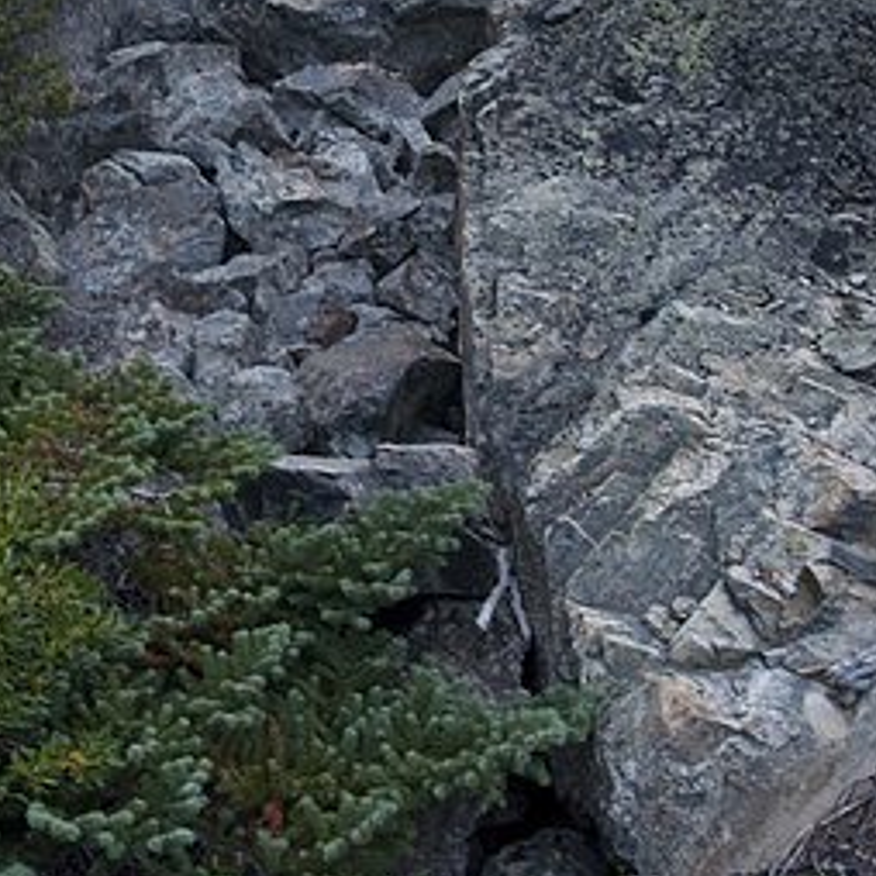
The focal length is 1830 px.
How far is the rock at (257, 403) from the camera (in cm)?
573.8
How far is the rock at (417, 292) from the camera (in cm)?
644.9
